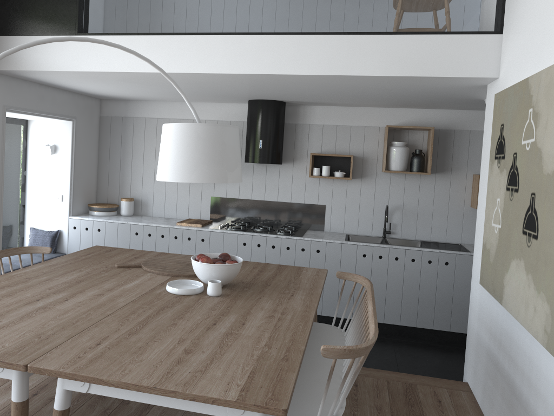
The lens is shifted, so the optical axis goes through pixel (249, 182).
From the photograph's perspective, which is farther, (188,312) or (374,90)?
(374,90)

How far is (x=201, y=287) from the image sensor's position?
271 centimetres

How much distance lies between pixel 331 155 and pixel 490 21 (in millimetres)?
2142

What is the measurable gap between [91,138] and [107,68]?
7.04 ft

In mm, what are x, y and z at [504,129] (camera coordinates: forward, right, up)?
(2786, 1485, 309)

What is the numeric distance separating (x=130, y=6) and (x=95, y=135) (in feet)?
7.82

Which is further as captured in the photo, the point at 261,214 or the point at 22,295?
the point at 261,214

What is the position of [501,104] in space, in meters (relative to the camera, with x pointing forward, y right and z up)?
(2.87, 1.52, 0.47)

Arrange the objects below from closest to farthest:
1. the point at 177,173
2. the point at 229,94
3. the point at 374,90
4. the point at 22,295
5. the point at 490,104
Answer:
1. the point at 177,173
2. the point at 22,295
3. the point at 490,104
4. the point at 374,90
5. the point at 229,94

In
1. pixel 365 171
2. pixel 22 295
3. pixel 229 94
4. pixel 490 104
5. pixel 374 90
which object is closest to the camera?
pixel 22 295

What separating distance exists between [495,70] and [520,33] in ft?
1.34

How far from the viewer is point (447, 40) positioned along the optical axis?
3248 millimetres

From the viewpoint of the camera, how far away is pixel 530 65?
8.53 ft

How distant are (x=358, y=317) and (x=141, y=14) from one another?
2.80 meters

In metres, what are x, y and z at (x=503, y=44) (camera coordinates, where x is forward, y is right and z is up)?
(3.14, 1.67, 0.90)

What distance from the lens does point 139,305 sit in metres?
2.43

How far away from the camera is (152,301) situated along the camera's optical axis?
2.50 meters

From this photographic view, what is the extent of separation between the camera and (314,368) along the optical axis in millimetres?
2479

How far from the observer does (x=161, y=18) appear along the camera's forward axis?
3.78 m

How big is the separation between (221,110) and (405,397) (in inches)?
141

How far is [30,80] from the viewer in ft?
15.1

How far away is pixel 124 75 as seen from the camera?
13.0ft

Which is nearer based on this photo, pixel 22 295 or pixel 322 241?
pixel 22 295
